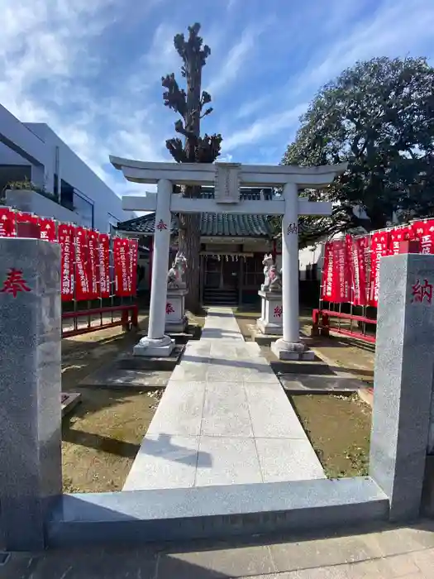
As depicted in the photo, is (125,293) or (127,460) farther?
(125,293)

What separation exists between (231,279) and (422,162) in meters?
9.69

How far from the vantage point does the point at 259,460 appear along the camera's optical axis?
294 centimetres

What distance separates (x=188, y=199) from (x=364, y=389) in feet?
15.0

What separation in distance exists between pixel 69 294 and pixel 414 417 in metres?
6.53

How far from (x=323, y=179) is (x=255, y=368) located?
3.93 m

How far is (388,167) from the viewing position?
10.1 m

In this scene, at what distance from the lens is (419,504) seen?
2221 mm

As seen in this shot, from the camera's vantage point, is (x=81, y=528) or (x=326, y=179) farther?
(x=326, y=179)

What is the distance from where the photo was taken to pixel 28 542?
190 centimetres

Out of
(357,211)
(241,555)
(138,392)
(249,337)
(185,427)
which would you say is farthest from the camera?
(357,211)

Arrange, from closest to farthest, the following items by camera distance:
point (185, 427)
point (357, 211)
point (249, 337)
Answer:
point (185, 427) < point (249, 337) < point (357, 211)

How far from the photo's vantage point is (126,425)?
3.62 m

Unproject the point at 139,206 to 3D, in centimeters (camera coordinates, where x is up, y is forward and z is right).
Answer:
(170, 620, -159)

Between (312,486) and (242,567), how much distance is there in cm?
78

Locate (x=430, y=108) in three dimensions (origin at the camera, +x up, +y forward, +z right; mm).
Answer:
(5839, 9812, 6894)

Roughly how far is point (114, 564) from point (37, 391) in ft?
3.71

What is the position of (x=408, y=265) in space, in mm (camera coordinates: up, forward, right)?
(161, 2078, 1313)

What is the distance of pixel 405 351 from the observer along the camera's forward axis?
83.4 inches

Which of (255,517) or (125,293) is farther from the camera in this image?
(125,293)

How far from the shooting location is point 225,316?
12.1m

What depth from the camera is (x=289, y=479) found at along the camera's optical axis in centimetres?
266

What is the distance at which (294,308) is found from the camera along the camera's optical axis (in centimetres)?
610
